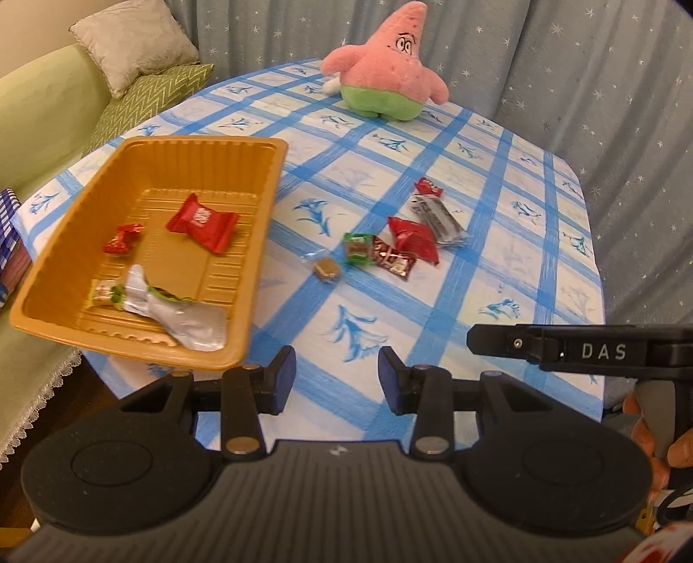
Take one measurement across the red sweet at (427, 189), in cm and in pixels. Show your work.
Physical span ≈ 3.8 cm
Edge pixels: (416, 181), (439, 197)
Apparent span = √((439 − 416)² + (197 − 181)²) = 28 px
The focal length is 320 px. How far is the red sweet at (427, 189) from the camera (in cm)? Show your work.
Distance from the camera = focal length × physical span ÷ apparent span = 320 × 3.8 ÷ 28 = 43.4 cm
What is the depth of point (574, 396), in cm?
25.2
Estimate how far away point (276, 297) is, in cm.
28.7
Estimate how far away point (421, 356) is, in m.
0.270
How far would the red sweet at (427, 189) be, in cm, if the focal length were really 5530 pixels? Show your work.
Distance from the camera = focal length × physical span ÷ apparent span = 5530 × 3.8 ÷ 28 = 750.5 cm
